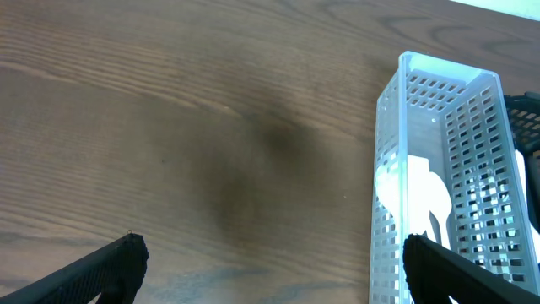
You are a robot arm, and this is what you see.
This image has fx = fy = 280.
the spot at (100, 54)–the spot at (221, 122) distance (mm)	198
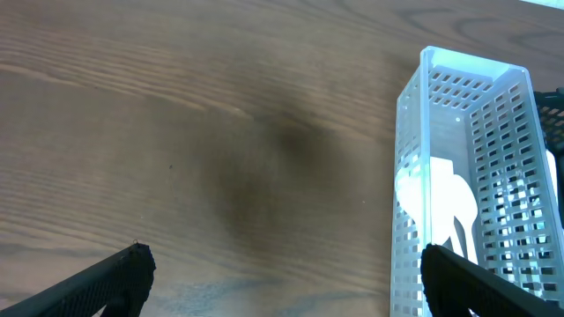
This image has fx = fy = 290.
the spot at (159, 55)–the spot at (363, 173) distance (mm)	311
